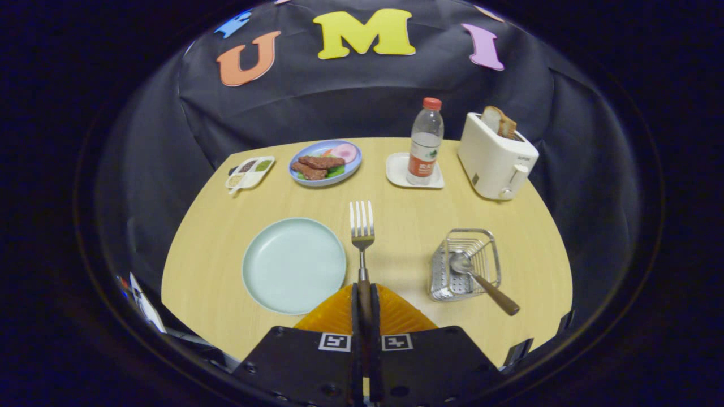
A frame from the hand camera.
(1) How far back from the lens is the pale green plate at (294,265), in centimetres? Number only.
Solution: 30.4
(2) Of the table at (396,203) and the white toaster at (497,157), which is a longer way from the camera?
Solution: table
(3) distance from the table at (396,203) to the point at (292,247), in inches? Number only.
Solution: 9.5
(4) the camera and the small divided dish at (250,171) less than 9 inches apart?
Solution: No
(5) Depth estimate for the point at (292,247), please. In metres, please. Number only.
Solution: 0.328
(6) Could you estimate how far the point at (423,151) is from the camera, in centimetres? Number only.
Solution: 33.1
